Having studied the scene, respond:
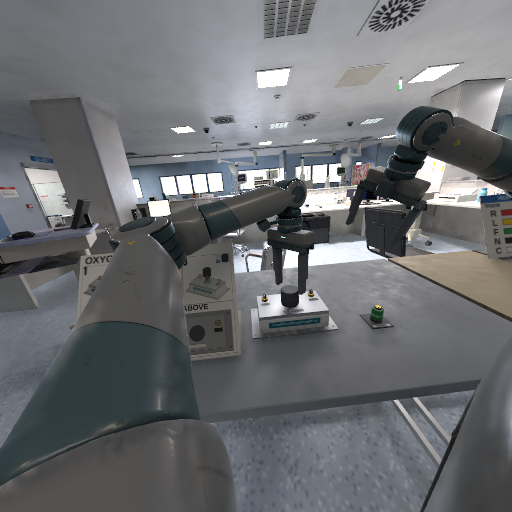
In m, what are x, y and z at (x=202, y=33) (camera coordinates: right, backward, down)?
(-0.539, -1.921, -2.241)

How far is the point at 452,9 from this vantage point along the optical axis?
1877 millimetres

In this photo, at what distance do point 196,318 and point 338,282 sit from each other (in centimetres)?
59.6

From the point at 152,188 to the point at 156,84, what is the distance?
8418 millimetres

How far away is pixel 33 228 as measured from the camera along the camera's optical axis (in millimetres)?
4401

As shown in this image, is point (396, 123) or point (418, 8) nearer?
point (418, 8)

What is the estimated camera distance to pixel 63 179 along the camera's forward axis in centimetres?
326.3

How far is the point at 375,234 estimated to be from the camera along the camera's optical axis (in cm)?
208.7

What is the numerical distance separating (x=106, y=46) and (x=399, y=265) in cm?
334.6

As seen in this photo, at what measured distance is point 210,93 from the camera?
311.9 cm

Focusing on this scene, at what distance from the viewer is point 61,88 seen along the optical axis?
265.3 centimetres

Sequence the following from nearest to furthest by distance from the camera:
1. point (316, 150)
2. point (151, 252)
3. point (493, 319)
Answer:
point (151, 252) → point (493, 319) → point (316, 150)

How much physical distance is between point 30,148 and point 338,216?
7.457 m

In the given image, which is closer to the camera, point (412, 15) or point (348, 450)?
point (348, 450)

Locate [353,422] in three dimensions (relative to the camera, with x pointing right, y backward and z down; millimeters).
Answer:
(537, -1051, 918)

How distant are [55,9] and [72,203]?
8.785ft

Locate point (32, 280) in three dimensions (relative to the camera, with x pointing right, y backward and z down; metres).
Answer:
(-3.272, -2.793, 0.359)

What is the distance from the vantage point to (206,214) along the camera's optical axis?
375 millimetres

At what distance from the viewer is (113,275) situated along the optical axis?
0.194m

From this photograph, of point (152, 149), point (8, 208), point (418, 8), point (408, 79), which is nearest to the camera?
point (418, 8)

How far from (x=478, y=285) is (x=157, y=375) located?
107.2cm

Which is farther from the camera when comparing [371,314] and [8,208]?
[8,208]

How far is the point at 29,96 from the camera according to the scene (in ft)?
9.136
